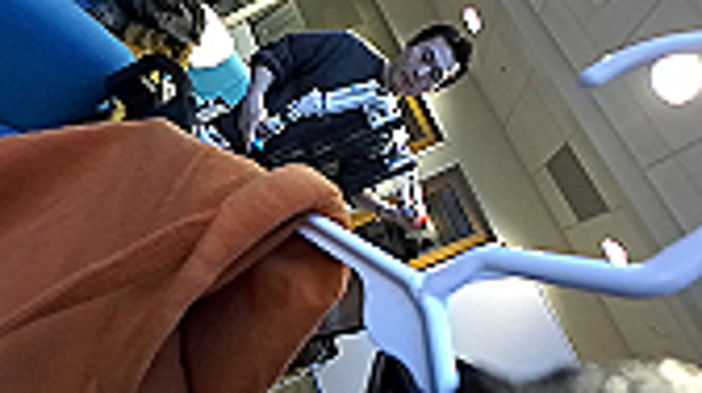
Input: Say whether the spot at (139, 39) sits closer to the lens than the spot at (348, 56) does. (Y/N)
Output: N
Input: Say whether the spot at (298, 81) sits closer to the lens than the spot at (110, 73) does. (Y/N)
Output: N
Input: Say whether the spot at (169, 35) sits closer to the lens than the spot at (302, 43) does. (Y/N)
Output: N
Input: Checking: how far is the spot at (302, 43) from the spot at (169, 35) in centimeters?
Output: 77.0 centimeters
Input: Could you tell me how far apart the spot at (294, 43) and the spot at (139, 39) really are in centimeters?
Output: 78.2 centimeters
